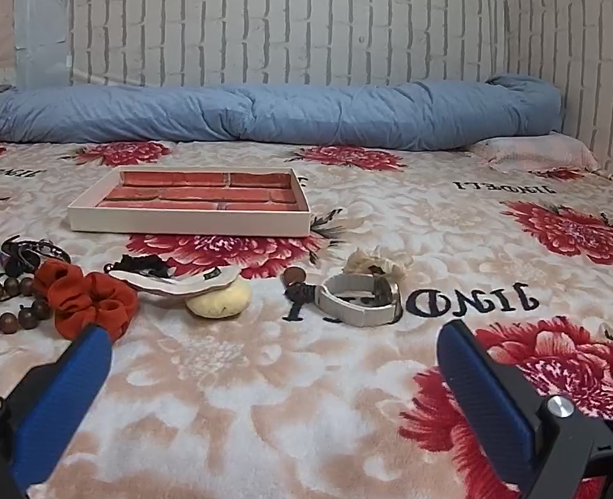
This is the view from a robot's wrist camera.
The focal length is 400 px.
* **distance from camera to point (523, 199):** 29.2 inches.
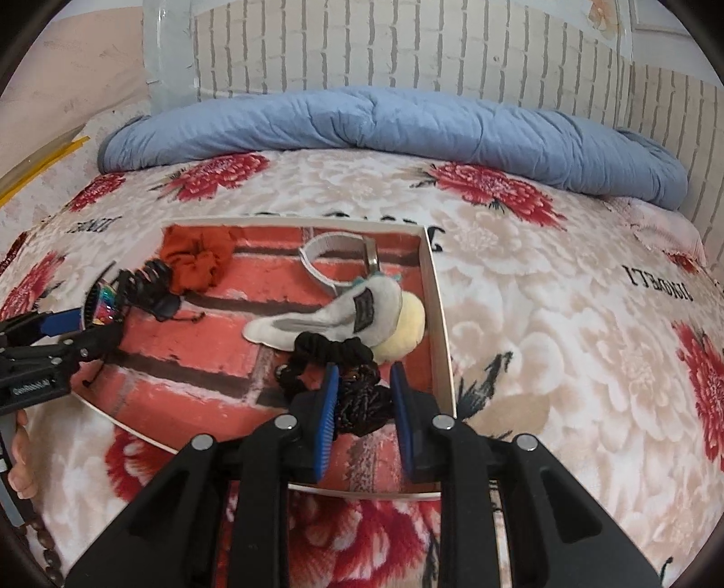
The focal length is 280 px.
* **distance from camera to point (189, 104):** 32.2 inches.
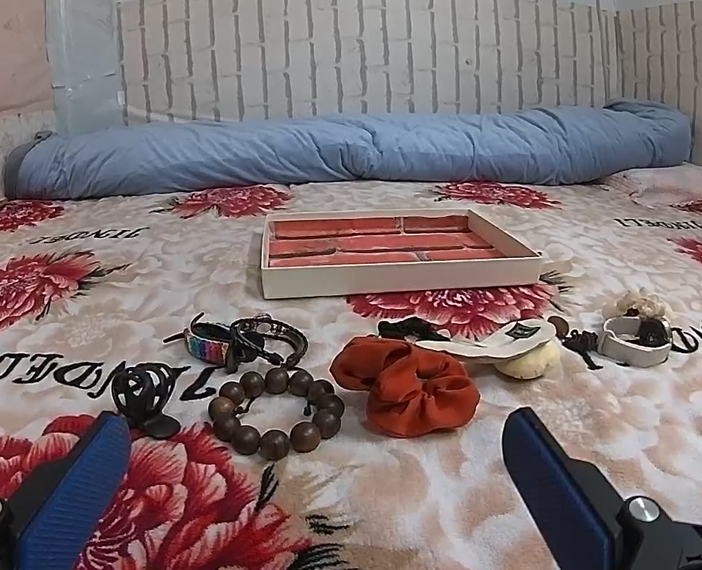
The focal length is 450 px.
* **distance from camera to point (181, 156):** 40.1 inches.
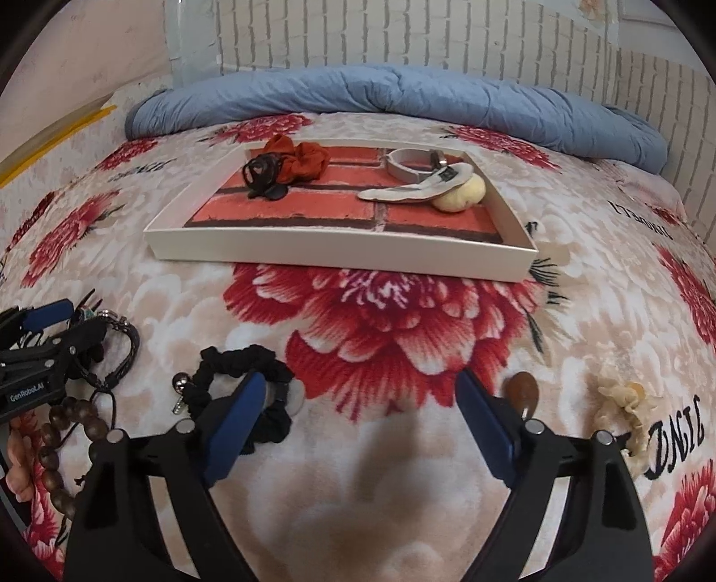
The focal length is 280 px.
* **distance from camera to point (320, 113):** 25.5 inches.
